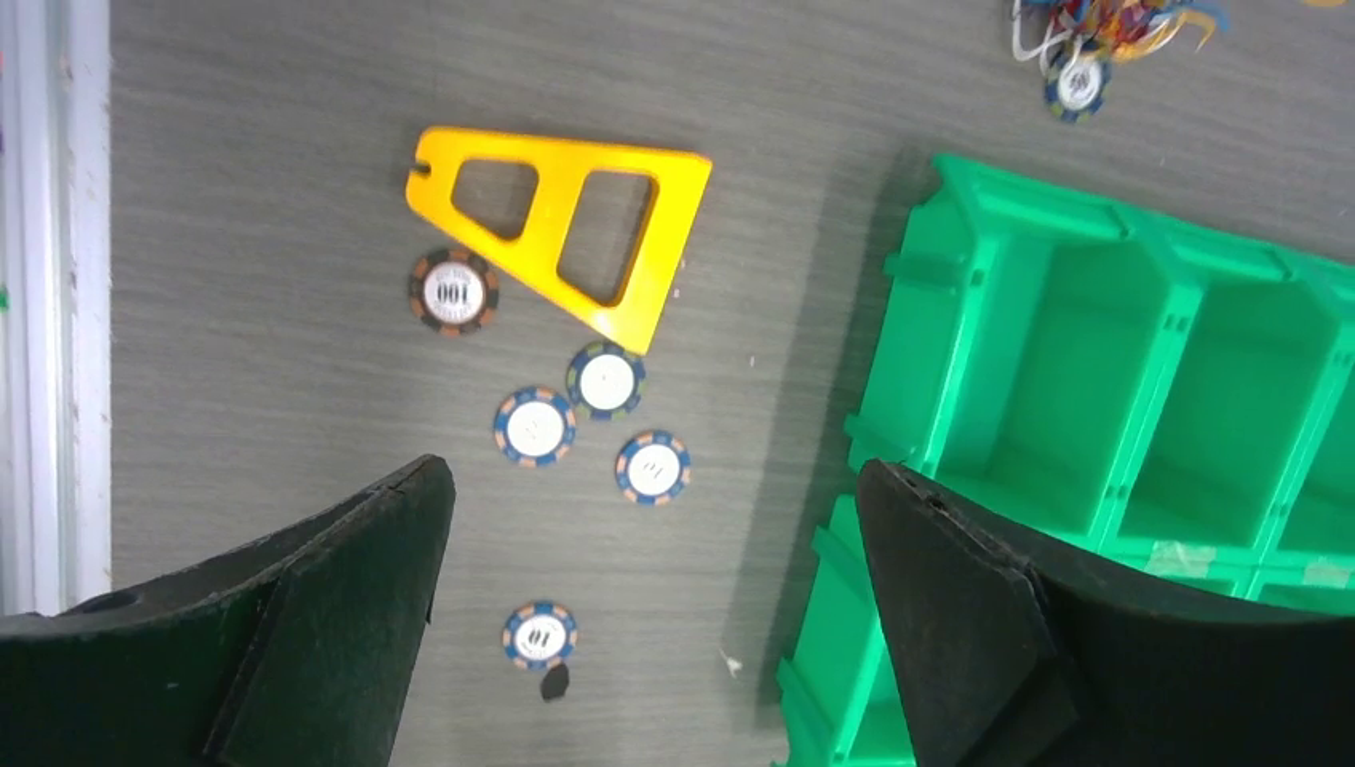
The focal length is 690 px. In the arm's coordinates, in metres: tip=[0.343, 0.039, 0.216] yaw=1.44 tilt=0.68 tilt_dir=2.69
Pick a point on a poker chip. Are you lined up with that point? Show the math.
Poker chip: at (655, 459)
Going straight down, the gripper lands at: (567, 332)
Error right in the image ≈ 0.044 m
Error up in the image ≈ -0.070 m
Image right, in the arm's axes = (cos(yaw), sin(yaw)) = (cos(1.44), sin(1.44)) = (0.130, 0.991)
Image up, in the arm's axes = (-sin(yaw), cos(yaw)) = (-0.991, 0.130)
Move = error right · image right + error up · image up = 0.044 · (0.130, 0.991) + (-0.070) · (-0.991, 0.130) = (0.075, 0.035) m
Target = tip + move = (0.343, 0.039) + (0.075, 0.035) = (0.418, 0.074) m
Length of the move = √(0.075² + 0.035²) = 0.083 m
Lined up (within 0.02 m)? 0.083 ≥ 0.02, so no
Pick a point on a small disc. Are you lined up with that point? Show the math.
Small disc: at (604, 376)
Going straight down, the gripper lands at: (567, 332)
Error right in the image ≈ 0.018 m
Error up in the image ≈ -0.023 m
Image right, in the arm's axes = (cos(yaw), sin(yaw)) = (cos(1.44), sin(1.44)) = (0.130, 0.991)
Image up, in the arm's axes = (-sin(yaw), cos(yaw)) = (-0.991, 0.130)
Move = error right · image right + error up · image up = 0.018 · (0.130, 0.991) + (-0.023) · (-0.991, 0.130) = (0.025, 0.015) m
Target = tip + move = (0.343, 0.039) + (0.025, 0.015) = (0.368, 0.054) m
Length of the move = √(0.025² + 0.015²) = 0.029 m
Lined up (within 0.02 m)? 0.029 ≥ 0.02, so no
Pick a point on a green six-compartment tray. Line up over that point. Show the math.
Green six-compartment tray: at (1108, 387)
Going straight down, the gripper lands at: (567, 332)
Error right in the image ≈ 0.268 m
Error up in the image ≈ -0.030 m
Image right, in the arm's axes = (cos(yaw), sin(yaw)) = (cos(1.44), sin(1.44)) = (0.130, 0.991)
Image up, in the arm's axes = (-sin(yaw), cos(yaw)) = (-0.991, 0.130)
Move = error right · image right + error up · image up = 0.268 · (0.130, 0.991) + (-0.030) · (-0.991, 0.130) = (0.065, 0.262) m
Target = tip + move = (0.343, 0.039) + (0.065, 0.262) = (0.408, 0.301) m
Length of the move = √(0.065² + 0.262²) = 0.270 m
Already lined up (within 0.02 m)? 0.270 ≥ 0.02, so no
